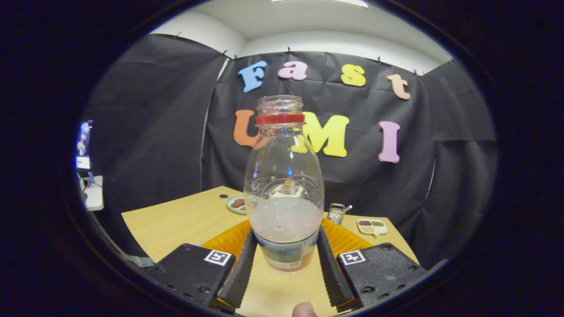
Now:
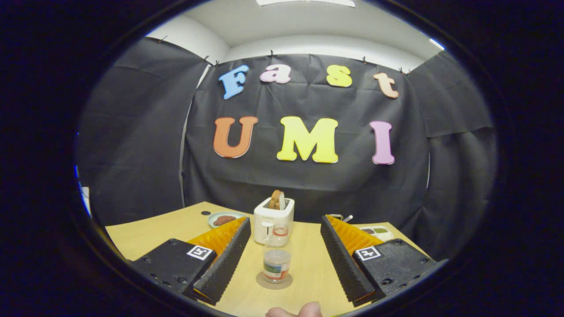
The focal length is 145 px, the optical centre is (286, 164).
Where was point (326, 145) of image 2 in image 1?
[337, 140]
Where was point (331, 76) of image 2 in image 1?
[345, 75]
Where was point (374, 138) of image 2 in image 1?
[382, 137]
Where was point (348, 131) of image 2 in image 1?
[358, 128]
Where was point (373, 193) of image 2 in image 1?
[376, 188]
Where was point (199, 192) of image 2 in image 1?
[217, 177]
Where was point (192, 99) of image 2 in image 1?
[213, 92]
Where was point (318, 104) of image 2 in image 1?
[332, 101]
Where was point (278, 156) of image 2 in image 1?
[292, 148]
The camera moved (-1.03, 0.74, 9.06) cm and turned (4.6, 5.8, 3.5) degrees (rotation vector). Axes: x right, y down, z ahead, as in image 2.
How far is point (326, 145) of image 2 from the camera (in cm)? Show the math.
Same point in image 1: (337, 140)
Lens distortion: small
Without the rotation = (337, 140) rotated by (-4.6, -5.8, -3.5) degrees = (319, 150)
Disparity in x = 319 - 326 = -7 px, too small to triangulate
Depth ≈ 79.0 cm
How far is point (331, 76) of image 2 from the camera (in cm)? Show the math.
Same point in image 1: (345, 75)
Lens distortion: too large to triangulate
Depth ≈ 85.6 cm
